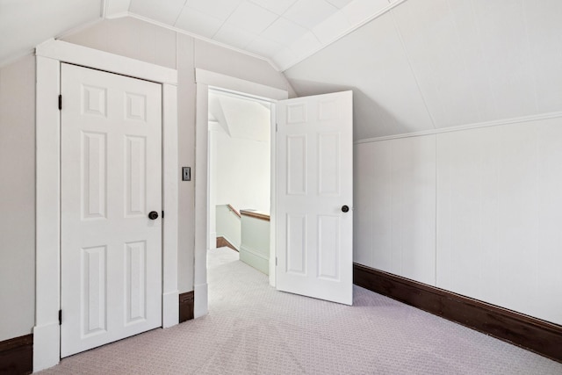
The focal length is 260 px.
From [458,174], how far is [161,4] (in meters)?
2.63

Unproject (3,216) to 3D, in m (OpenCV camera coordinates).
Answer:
(-1.61, 0.17, 1.51)

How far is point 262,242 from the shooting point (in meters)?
3.44

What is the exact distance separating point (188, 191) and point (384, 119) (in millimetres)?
1947

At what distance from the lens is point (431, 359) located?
1.68m

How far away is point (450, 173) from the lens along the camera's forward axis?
2.21m

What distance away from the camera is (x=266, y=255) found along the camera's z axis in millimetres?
3361

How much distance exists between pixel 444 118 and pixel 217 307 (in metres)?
2.58

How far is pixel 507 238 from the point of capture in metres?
1.92

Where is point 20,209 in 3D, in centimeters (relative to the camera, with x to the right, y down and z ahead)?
(-156, 13, 156)

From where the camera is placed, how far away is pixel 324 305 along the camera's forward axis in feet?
8.03

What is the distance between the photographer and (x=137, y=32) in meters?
1.95

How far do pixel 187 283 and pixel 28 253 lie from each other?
1.04m

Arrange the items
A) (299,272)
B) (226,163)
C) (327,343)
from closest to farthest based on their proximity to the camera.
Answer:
(327,343) < (299,272) < (226,163)

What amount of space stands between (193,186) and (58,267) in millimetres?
1012

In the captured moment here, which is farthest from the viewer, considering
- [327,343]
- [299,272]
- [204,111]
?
[299,272]

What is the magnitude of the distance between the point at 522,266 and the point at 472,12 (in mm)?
1727

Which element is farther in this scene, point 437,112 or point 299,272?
point 299,272

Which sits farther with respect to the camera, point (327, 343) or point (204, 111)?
point (204, 111)

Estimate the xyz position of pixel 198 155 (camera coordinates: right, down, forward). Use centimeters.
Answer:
(-70, -28, 221)

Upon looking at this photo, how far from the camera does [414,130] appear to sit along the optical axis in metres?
2.43

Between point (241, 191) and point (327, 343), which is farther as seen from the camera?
point (241, 191)

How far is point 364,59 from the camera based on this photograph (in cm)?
216
